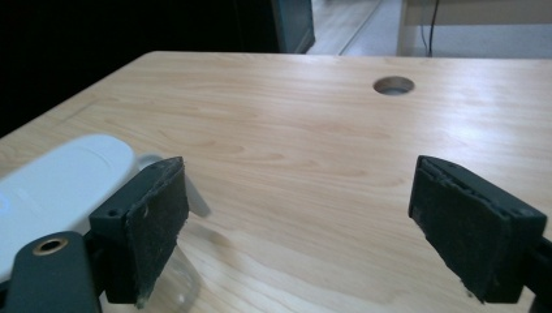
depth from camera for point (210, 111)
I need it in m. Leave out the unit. 0.395
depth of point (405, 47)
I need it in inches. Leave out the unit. 55.0
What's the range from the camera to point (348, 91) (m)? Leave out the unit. 0.366
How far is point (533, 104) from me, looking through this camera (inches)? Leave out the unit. 11.2
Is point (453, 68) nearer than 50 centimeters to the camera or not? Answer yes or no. Yes
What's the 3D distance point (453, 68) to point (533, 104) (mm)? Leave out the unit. 105
